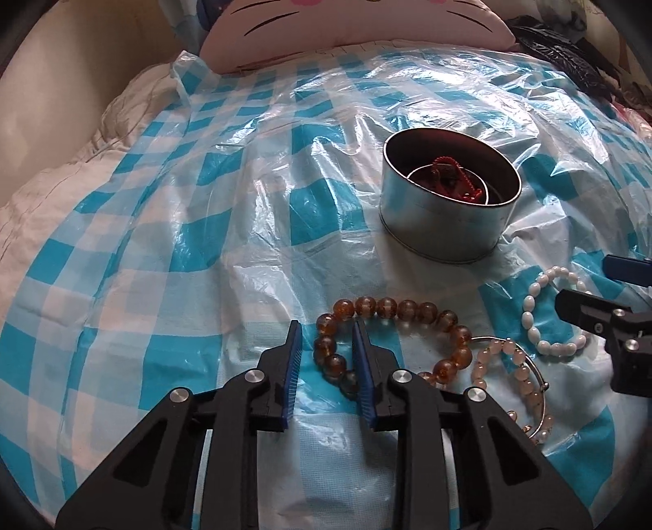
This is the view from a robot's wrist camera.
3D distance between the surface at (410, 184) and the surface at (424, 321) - 7.2 centimeters
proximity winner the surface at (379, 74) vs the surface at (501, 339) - The surface at (501, 339)
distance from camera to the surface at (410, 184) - 12.3 centimeters
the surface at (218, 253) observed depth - 17.8 centimeters
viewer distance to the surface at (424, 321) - 12.2 centimeters
